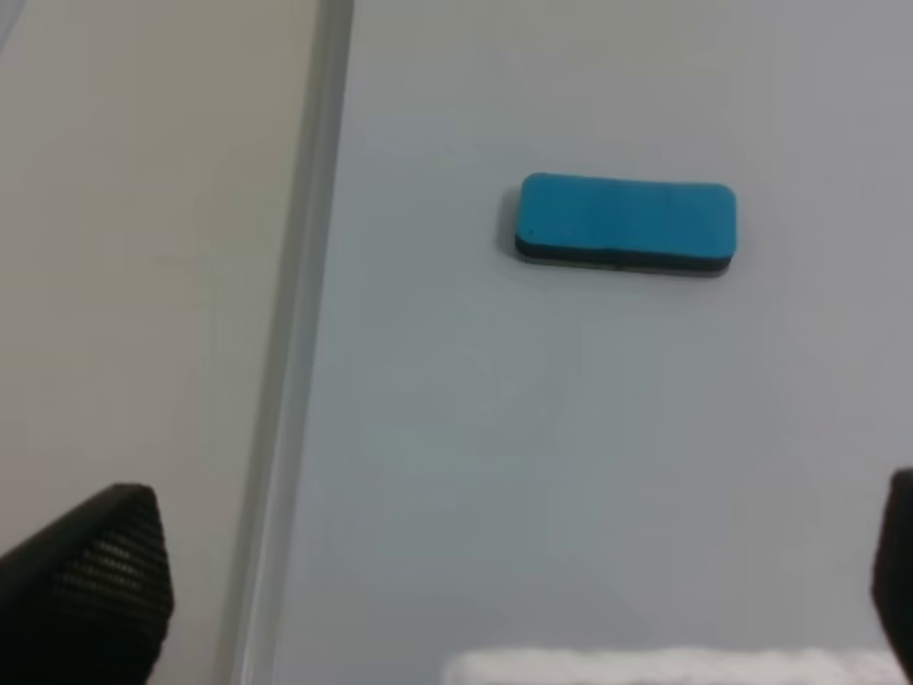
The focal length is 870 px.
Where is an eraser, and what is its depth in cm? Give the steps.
Pixel: (626, 223)
Edges: (517, 216), (736, 230)
Apparent size = √((736 - 517)² + (230 - 216)²) = 219 px
Actual size ≈ 10.1 cm
Depth = focal length · actual size / apparent size = 870 · 10.1 / 219 = 40.1 cm
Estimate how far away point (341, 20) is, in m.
0.534
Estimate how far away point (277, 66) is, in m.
0.511
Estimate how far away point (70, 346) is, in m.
0.408
